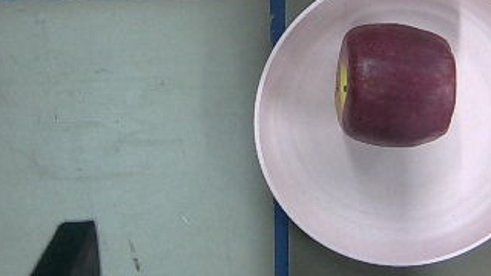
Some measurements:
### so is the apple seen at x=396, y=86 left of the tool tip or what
no

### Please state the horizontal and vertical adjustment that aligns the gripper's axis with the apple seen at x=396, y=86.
You'd move 0.059 m right and 0.024 m down.

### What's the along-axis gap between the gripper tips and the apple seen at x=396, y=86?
Something like 0.247 m.

